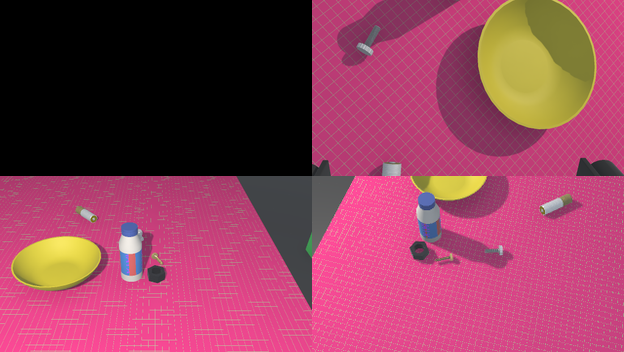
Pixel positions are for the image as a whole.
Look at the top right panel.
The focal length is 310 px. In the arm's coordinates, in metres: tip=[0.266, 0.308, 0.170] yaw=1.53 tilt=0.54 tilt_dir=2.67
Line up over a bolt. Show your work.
Bolt: at (369, 42)
Going straight down, the gripper lands at: (385, 141)
Offset right in the picture ~ -0.021 m
Offset up in the picture ~ 0.113 m
Picture right, in the arm's axes = (cos(yaw), sin(yaw)) = (cos(1.53), sin(1.53)) = (0.041, 0.999)
Picture up, in the arm's axes = (-sin(yaw), cos(yaw)) = (-0.999, 0.041)
Move = offset right * picture right + offset up * picture up = -0.021 * (0.041, 0.999) + 0.113 * (-0.999, 0.041) = (-0.114, -0.016) m
Goal = tip + move = (0.266, 0.308) + (-0.114, -0.016) = (0.152, 0.292) m
Distance to move = sqrt((-0.114)**2 + (-0.016)**2) = 0.115 m
Lined up already (within 0.02 m)? 0.115 >= 0.02, so no
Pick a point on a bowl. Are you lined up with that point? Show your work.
Bowl: at (536, 62)
Going straight down, the gripper lands at: (385, 141)
Offset right in the picture ~ 0.203 m
Offset up in the picture ~ 0.102 m
Picture right, in the arm's axes = (cos(yaw), sin(yaw)) = (cos(1.53), sin(1.53)) = (0.041, 0.999)
Picture up, in the arm's axes = (-sin(yaw), cos(yaw)) = (-0.999, 0.041)
Move = offset right * picture right + offset up * picture up = 0.203 * (0.041, 0.999) + 0.102 * (-0.999, 0.041) = (-0.094, 0.207) m
Goal = tip + move = (0.266, 0.308) + (-0.094, 0.207) = (0.172, 0.515) m
Distance to move = sqrt((-0.094)**2 + 0.207**2) = 0.227 m
Lined up (within 0.02 m)? 0.227 >= 0.02, so no
